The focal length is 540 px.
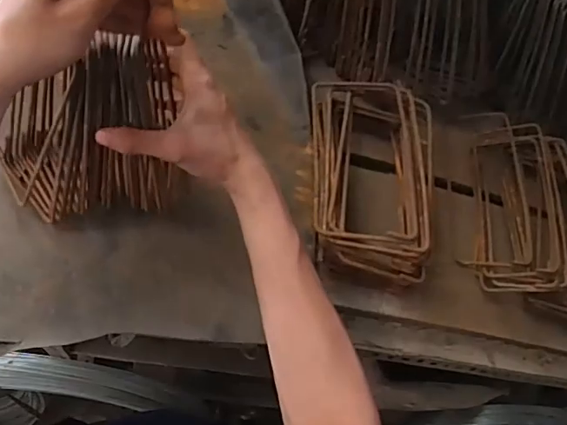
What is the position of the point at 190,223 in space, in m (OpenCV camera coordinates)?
(-0.091, 0.012, 0.517)

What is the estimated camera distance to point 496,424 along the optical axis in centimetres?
82.8

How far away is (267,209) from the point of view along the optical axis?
16.10 inches

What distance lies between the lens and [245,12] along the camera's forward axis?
25.69 inches

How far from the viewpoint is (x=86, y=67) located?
335 mm

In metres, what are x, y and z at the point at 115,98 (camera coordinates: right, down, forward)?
(-0.113, -0.083, 0.361)

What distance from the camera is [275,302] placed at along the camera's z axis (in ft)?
1.342

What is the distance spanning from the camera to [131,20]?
0.306 metres

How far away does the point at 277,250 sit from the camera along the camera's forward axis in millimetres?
409

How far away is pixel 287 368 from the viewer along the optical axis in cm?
40.2

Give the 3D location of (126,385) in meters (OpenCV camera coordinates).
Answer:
(-0.264, 0.297, 0.858)

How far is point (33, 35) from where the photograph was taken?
0.251 metres
